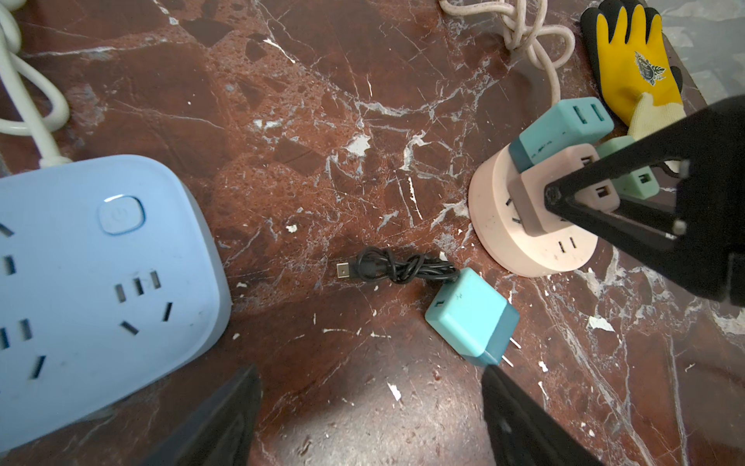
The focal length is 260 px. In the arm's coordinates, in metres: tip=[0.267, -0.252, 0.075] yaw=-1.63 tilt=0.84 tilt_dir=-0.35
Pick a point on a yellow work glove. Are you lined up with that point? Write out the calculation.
Yellow work glove: at (632, 68)
Spot straight below the gripper: (337, 359)
Error right in the picture ≈ 0.318 m
Error up in the picture ≈ 0.273 m
Picture right, in the arm's axes = (cos(yaw), sin(yaw)) = (cos(-1.63), sin(-1.63)) = (-0.059, -0.998)
Picture up, in the arm's axes = (-sin(yaw), cos(yaw)) = (0.998, -0.059)
Move = error right × picture right + error up × picture up = 0.318 × (-0.059, -0.998) + 0.273 × (0.998, -0.059) = (0.254, -0.333) m
Target = tip + move = (0.267, -0.252) + (0.254, -0.333) = (0.521, -0.585) m
Distance to move = √(0.254² + (-0.333)²) = 0.419 m
Lined up (within 0.02 m)? 0.419 ≥ 0.02, so no
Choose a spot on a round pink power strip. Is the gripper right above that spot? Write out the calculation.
Round pink power strip: at (536, 249)
Spot straight below the gripper: (337, 359)
Error right in the picture ≈ 0.132 m
Error up in the picture ≈ 0.064 m
Picture right, in the arm's axes = (cos(yaw), sin(yaw)) = (cos(-1.63), sin(-1.63)) = (-0.059, -0.998)
Picture up, in the arm's axes = (-sin(yaw), cos(yaw)) = (0.998, -0.059)
Move = error right × picture right + error up × picture up = 0.132 × (-0.059, -0.998) + 0.064 × (0.998, -0.059) = (0.056, -0.136) m
Target = tip + move = (0.267, -0.252) + (0.056, -0.136) = (0.323, -0.388) m
Distance to move = √(0.056² + (-0.136)²) = 0.147 m
Lined up (within 0.02 m)? 0.147 ≥ 0.02, so no
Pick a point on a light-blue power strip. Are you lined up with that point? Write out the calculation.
Light-blue power strip: at (101, 282)
Spot straight below the gripper: (337, 359)
Error right in the picture ≈ -0.105 m
Error up in the picture ≈ 0.033 m
Picture right, in the arm's axes = (cos(yaw), sin(yaw)) = (cos(-1.63), sin(-1.63)) = (-0.059, -0.998)
Picture up, in the arm's axes = (-sin(yaw), cos(yaw)) = (0.998, -0.059)
Move = error right × picture right + error up × picture up = -0.105 × (-0.059, -0.998) + 0.033 × (0.998, -0.059) = (0.039, 0.103) m
Target = tip + move = (0.267, -0.252) + (0.039, 0.103) = (0.306, -0.149) m
Distance to move = √(0.039² + 0.103²) = 0.110 m
Lined up (within 0.02 m)? 0.110 ≥ 0.02, so no
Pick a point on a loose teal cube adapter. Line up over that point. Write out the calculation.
Loose teal cube adapter: at (472, 315)
Spot straight below the gripper: (337, 359)
Error right in the picture ≈ 0.077 m
Error up in the picture ≈ 0.023 m
Picture right, in the arm's axes = (cos(yaw), sin(yaw)) = (cos(-1.63), sin(-1.63)) = (-0.059, -0.998)
Picture up, in the arm's axes = (-sin(yaw), cos(yaw)) = (0.998, -0.059)
Move = error right × picture right + error up × picture up = 0.077 × (-0.059, -0.998) + 0.023 × (0.998, -0.059) = (0.018, -0.078) m
Target = tip + move = (0.267, -0.252) + (0.018, -0.078) = (0.285, -0.330) m
Distance to move = √(0.018² + (-0.078)²) = 0.080 m
Already lined up (within 0.02 m)? 0.080 ≥ 0.02, so no
